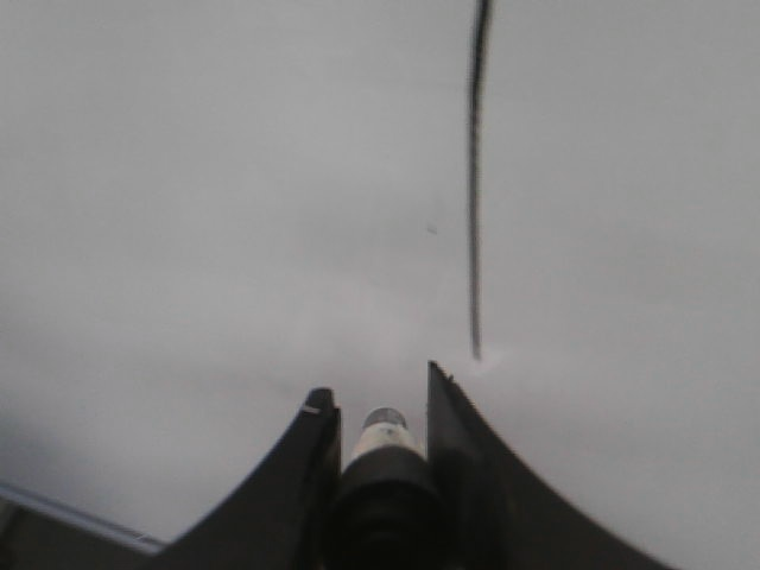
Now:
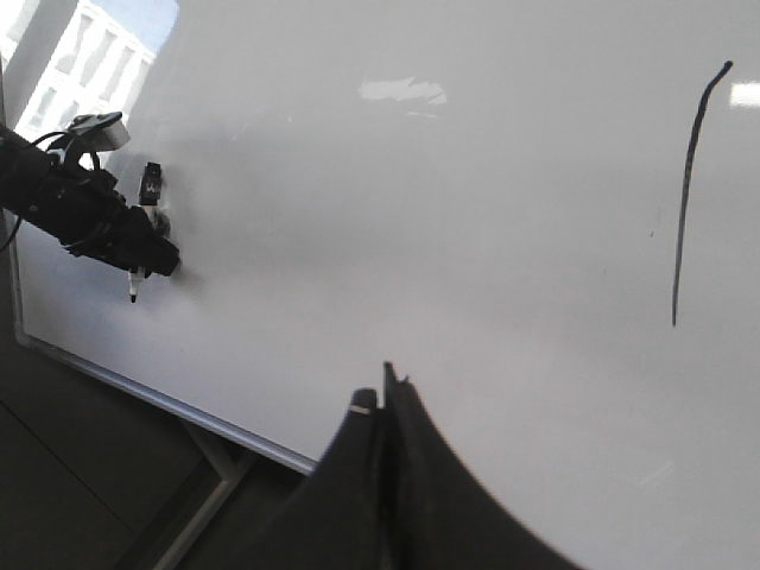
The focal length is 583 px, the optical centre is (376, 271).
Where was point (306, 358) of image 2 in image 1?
[24, 386]
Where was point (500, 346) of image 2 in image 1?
[269, 381]
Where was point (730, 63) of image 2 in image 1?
out of view
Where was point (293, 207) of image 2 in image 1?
out of view
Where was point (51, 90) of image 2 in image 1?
out of view
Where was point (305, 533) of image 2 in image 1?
on the gripper
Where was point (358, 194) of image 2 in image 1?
[24, 161]
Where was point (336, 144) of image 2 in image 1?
out of view
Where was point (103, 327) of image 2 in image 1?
out of view
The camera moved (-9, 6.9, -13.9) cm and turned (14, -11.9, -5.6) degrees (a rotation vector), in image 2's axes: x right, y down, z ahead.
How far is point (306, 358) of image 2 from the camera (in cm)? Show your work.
Match in image 1: (24, 386)
Lens distortion: small
Without the rotation = (24, 386) rotated by (-14, 11.9, 5.6) degrees = (139, 495)
Shift in x = 139 - 306 = -167 px
Pixels from centre = 139 - 376 = -237 px
Depth = (focal length * move right - pixels from centre * move ahead) / shift = (583 * (-9) - (-237) * (-13.9)) / (-167) = (-5247 - 3294.3) / (-167) = -8541.3 / (-167) = 51.1 cm
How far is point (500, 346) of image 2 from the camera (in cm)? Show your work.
Match in image 1: (269, 381)
Lens distortion: small
Without the rotation = (269, 381) rotated by (-14, 11.9, 5.6) degrees = (370, 529)
Shift in y = 529 - 346 = 183 px
Pixels from centre = 529 - 271 = 258 px
Depth = (focal length * move down - pixels from centre * move ahead) / shift = (583 * 6.9 - 258 * (-13.9)) / 183 = (4022.7 - (-3586.2)) / 183 = 7608.9 / 183 = 41.6 cm
